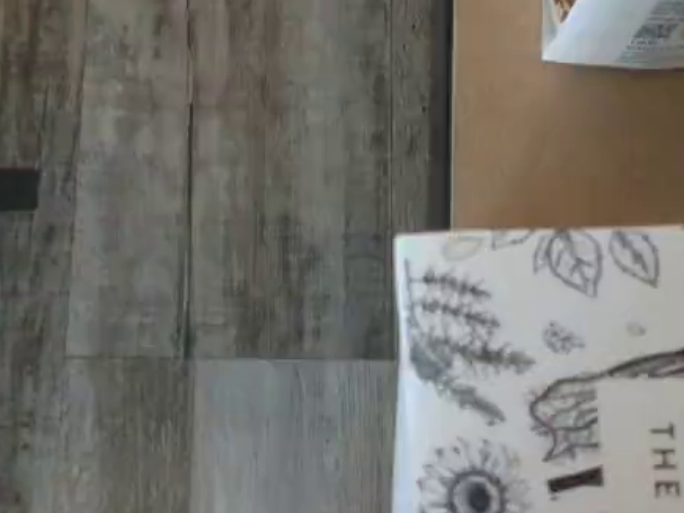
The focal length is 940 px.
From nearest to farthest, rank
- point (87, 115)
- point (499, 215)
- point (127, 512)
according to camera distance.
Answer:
point (499, 215), point (127, 512), point (87, 115)

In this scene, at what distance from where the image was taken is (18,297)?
15.75 inches

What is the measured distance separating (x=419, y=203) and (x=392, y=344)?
2.44 inches

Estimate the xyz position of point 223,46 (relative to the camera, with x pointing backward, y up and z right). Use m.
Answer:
(-0.421, 0.093, -0.052)

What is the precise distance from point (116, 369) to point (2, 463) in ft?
0.189

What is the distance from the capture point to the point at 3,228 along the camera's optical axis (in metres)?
0.406

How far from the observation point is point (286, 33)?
422 mm

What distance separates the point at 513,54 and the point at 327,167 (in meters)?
0.103

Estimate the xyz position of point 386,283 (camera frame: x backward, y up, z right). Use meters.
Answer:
(-0.400, -0.011, 0.019)

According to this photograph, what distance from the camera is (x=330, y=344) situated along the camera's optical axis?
39.6 centimetres

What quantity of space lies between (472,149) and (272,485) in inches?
6.25

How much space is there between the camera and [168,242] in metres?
0.404

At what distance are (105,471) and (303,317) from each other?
10.1cm

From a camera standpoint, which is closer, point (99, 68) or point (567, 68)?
point (567, 68)

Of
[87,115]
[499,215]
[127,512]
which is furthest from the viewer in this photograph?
[87,115]

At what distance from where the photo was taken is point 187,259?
1.321ft

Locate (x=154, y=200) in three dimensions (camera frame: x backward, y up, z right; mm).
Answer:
(-408, 24, -80)

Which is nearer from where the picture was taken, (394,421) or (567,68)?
(567,68)

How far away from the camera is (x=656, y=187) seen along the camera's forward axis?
329 mm

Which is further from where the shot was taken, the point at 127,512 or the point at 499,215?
the point at 127,512

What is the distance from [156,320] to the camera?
39.8 centimetres

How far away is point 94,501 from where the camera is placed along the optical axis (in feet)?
1.259

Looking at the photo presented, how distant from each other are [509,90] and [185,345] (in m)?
0.168
